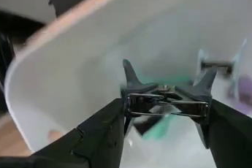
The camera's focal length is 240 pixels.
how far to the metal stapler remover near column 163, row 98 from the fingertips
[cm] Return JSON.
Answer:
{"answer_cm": 1.5}
